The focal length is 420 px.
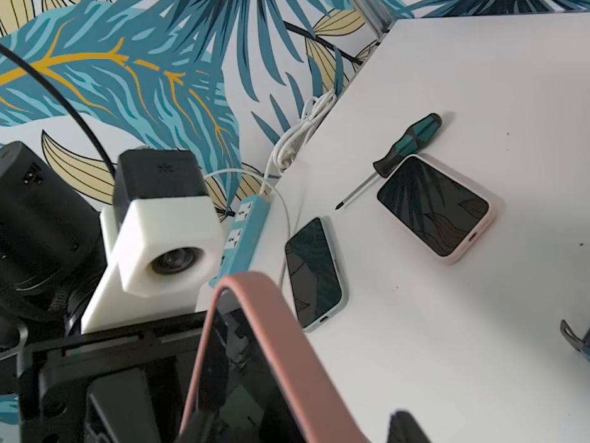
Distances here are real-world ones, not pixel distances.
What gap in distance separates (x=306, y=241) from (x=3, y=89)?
48.5 centimetres

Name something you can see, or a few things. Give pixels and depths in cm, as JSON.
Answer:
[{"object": "blue-cased phone", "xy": [313, 273], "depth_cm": 56.1}, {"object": "pale-cased phone", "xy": [436, 207], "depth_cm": 47.1}]

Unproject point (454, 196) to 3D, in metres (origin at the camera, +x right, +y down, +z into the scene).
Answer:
(0.174, -0.027, 0.459)

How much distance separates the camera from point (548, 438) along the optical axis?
31.2 centimetres

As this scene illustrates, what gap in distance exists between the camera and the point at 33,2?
1.929 feet

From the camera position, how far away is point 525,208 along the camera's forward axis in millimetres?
406

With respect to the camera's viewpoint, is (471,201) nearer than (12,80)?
Yes

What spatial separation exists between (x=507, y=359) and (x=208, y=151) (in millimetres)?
579

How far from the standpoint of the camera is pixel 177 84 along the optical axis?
710 millimetres

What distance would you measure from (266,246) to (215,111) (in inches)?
9.79

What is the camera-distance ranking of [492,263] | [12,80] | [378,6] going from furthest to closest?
1. [378,6]
2. [12,80]
3. [492,263]

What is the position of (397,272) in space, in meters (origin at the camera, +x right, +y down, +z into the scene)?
(0.114, 0.051, 0.476)

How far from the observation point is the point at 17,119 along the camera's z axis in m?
0.630

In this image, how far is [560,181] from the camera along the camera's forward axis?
39.5 cm

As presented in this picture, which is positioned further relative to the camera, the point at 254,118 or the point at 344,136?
the point at 254,118

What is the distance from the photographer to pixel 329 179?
0.657 meters

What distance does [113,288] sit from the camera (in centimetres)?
17.9

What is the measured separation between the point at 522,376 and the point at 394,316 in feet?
0.445
